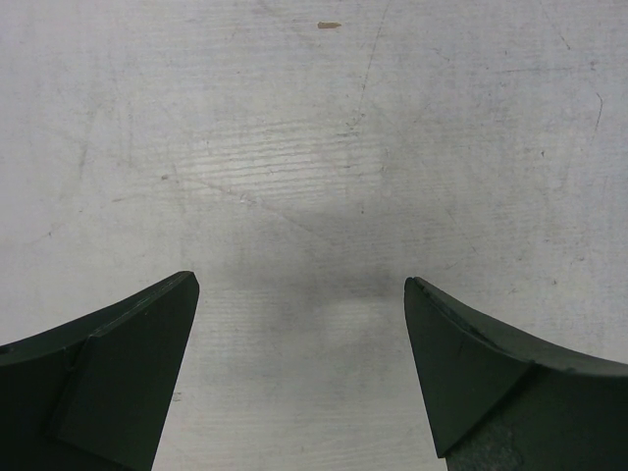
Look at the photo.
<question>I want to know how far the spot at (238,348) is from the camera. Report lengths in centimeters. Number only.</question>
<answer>23</answer>
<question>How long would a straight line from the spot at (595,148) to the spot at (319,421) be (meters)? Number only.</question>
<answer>0.22</answer>
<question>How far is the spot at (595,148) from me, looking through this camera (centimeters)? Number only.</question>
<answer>21</answer>
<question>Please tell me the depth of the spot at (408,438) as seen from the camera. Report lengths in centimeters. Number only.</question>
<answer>23</answer>
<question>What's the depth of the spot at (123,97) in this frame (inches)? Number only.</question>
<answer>8</answer>
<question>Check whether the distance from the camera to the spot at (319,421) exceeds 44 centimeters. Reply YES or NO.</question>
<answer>NO</answer>
